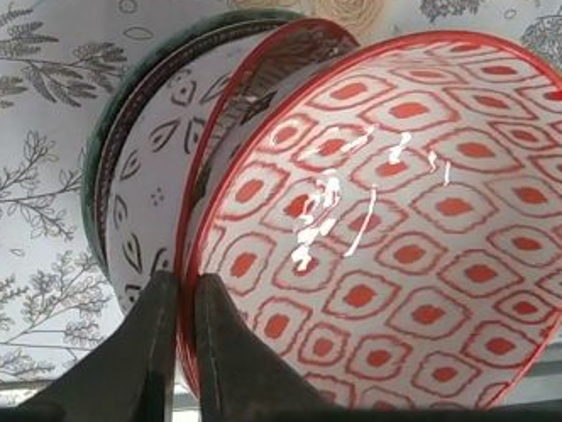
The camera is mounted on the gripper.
Input: Which is nearest the camera out of pixel column 227, row 66 and pixel column 374, row 241?
(A) pixel column 227, row 66 (B) pixel column 374, row 241
Output: A
Input: Relative to the camera, is pixel column 386, row 282 farther off than pixel column 424, row 63?
(A) No (B) Yes
Output: B
Input: Is pixel column 198, row 282 at a shallower depth than pixel column 493, row 366?
(A) Yes (B) No
Output: A
Input: Distance between pixel column 386, row 282 and pixel column 493, row 366 please
(A) 21.2 centimetres (B) 6.8 centimetres (C) 3.9 centimetres (D) 12.0 centimetres
Output: C
Input: How far apart are pixel column 424, row 63 and pixel column 198, row 282 in real space, point to point?
(A) 20.6 centimetres (B) 13.2 centimetres (C) 8.5 centimetres (D) 32.1 centimetres
Output: C
Input: How much distance separates the camera from pixel column 121, row 351?
(A) 3.6 centimetres (B) 2.2 centimetres (C) 5.8 centimetres (D) 9.5 centimetres
Output: D
Input: how far apart pixel column 374, row 241 and pixel column 121, row 351
(A) 12.9 centimetres (B) 24.4 centimetres
Output: A
